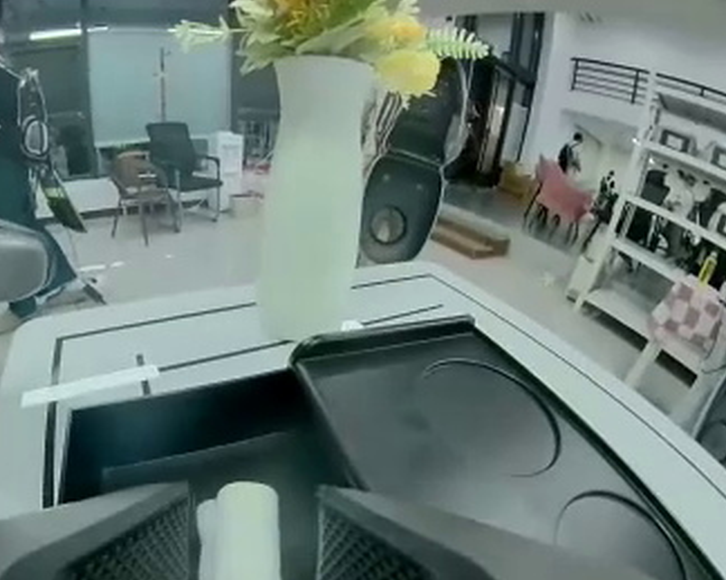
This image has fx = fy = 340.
<question>distance camera the surface at [207, 231]</question>
<answer>It's roughly 2.861 m from the lens.</answer>
<question>What depth does the camera see the surface at [319, 390] at?</question>
<answer>Approximately 0.167 m.</answer>
<question>Seen from the camera, which is farther off, the surface at [332, 148] or the surface at [97, 119]?</question>
<answer>The surface at [97, 119] is further away.</answer>
<question>Is it the surface at [155, 263] or the surface at [395, 79] that's closer to the camera?</question>
<answer>The surface at [395, 79] sits closer.</answer>
<question>Say how far the surface at [440, 422] is from the surface at [332, 148].</question>
<answer>~0.202 m</answer>
<question>How far is the surface at [440, 422] from me, looking through this camera?</question>
<answer>It's 0.167 m away.</answer>
